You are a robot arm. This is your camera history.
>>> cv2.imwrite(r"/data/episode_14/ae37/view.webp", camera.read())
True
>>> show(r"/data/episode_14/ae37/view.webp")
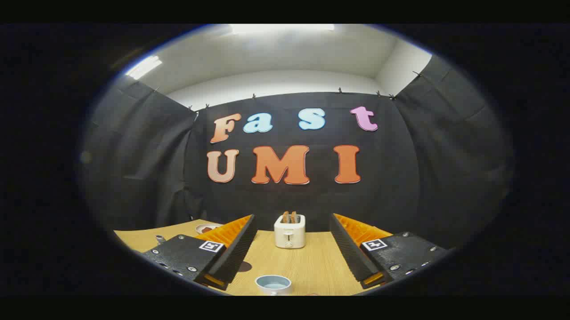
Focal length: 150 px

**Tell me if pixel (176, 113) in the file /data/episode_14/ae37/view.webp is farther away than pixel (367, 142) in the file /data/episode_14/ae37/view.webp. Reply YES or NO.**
YES.

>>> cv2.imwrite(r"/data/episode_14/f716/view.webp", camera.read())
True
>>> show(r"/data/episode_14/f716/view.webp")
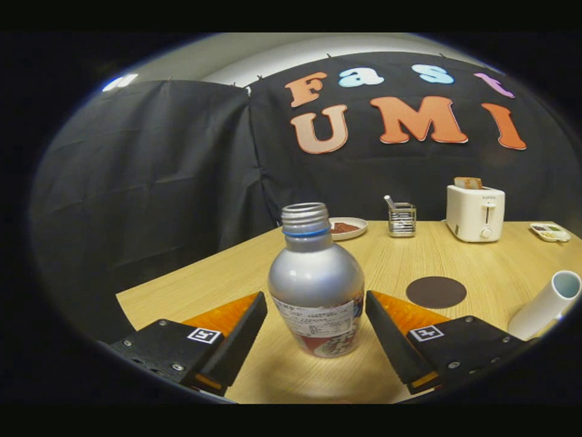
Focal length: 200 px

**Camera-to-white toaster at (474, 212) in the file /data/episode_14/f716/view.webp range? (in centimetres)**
Approx. 31.4 centimeters.

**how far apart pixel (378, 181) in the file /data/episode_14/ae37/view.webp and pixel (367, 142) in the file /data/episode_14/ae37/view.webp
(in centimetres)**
Approx. 29.7 centimeters.

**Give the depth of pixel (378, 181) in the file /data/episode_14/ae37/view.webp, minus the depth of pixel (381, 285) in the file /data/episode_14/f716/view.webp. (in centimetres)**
50.0 centimeters.

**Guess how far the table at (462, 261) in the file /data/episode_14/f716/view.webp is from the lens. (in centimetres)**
Approx. 28.9 centimeters.

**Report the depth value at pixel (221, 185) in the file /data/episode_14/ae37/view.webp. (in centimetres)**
Approx. 101.6 centimeters.

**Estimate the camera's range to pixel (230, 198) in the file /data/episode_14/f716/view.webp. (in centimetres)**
Approx. 111.4 centimeters.

